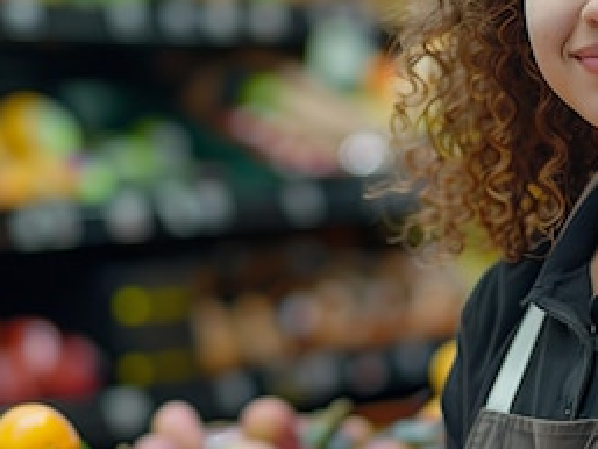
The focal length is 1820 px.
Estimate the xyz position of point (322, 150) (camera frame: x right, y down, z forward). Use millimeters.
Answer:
(68, -217, 5301)

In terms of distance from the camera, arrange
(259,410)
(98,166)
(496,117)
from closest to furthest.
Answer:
(496,117)
(259,410)
(98,166)

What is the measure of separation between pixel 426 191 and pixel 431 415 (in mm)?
912

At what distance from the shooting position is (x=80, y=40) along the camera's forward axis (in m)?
4.73

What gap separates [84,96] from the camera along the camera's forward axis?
16.9 ft

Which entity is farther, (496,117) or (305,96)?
(305,96)

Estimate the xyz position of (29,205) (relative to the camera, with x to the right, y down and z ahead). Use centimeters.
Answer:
(-65, -5, 441)

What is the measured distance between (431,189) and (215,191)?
2851 mm

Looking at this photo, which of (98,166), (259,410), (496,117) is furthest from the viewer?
(98,166)

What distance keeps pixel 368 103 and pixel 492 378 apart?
3898mm

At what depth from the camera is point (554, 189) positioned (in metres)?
1.88

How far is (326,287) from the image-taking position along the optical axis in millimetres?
5406

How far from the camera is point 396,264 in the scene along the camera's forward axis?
5757 mm

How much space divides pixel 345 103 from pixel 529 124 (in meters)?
3.60

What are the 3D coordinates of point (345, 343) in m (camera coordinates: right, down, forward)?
(0.14, 0.35, 5.39)

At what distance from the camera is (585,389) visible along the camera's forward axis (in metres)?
1.61

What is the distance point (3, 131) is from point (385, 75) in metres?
1.58

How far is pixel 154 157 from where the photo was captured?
4983 millimetres

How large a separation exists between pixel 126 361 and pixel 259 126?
836 mm

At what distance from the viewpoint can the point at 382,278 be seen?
565 centimetres

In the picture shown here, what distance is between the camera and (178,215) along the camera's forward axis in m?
4.77

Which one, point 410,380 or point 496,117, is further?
point 410,380

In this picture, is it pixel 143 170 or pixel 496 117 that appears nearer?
pixel 496 117
